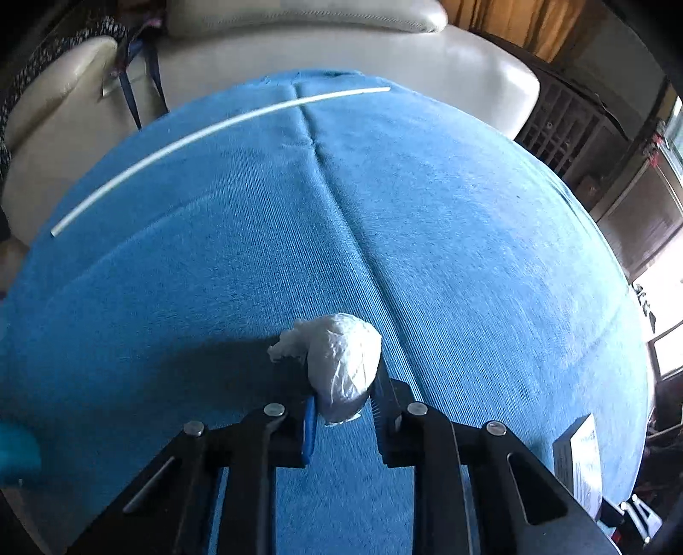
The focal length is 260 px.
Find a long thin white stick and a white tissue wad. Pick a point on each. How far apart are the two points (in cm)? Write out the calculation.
Long thin white stick: pixel (264, 110), depth ≈ 27.6 cm
White tissue wad: pixel (342, 346), depth ≈ 9.2 cm
Difference in the image plane ≈ 28.0 cm
Depth difference = 27.6 - 9.2 = 18.4 cm
Distance = √(difference in the image plane² + depth difference²) = √(28.0² + 18.4²) = 33.5 cm
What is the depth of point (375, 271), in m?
0.17
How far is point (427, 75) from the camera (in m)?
0.38
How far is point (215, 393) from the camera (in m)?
0.12
